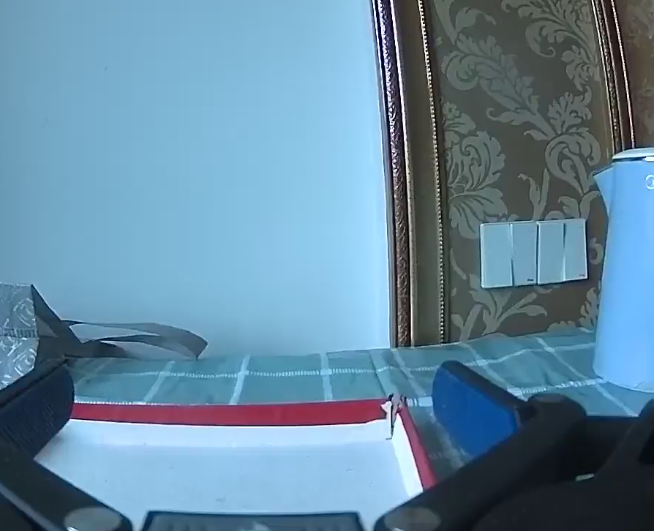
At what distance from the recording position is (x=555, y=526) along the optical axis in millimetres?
56

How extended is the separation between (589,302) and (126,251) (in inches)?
28.32

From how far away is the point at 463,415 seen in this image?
117mm

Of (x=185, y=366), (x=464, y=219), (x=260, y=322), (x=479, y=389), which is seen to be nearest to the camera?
(x=479, y=389)

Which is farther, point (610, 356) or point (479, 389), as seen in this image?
point (610, 356)

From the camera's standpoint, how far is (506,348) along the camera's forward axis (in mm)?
632

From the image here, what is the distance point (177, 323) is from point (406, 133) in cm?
44.1

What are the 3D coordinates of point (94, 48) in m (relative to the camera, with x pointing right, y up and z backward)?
(-0.363, 0.344, -0.758)

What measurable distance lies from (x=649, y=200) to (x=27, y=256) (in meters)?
0.86

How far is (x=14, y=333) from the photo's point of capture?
1.674 ft

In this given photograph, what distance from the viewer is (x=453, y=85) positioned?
0.72 metres

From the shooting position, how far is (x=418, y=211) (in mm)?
726

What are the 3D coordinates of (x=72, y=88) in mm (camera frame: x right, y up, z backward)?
(-399, 281, -764)

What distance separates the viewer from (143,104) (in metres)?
0.78

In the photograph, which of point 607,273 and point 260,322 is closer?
point 607,273

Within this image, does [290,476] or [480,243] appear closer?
[290,476]

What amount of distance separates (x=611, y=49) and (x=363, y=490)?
749mm

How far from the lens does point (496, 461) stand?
0.244ft

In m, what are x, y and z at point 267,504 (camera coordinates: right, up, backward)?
(-0.035, -0.156, -0.331)

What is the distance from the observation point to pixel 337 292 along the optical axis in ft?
2.71

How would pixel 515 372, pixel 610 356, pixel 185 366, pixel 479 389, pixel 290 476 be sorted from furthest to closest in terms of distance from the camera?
pixel 185 366 > pixel 515 372 > pixel 610 356 > pixel 290 476 > pixel 479 389

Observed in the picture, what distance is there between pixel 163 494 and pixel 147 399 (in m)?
0.19

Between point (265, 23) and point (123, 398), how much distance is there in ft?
1.90
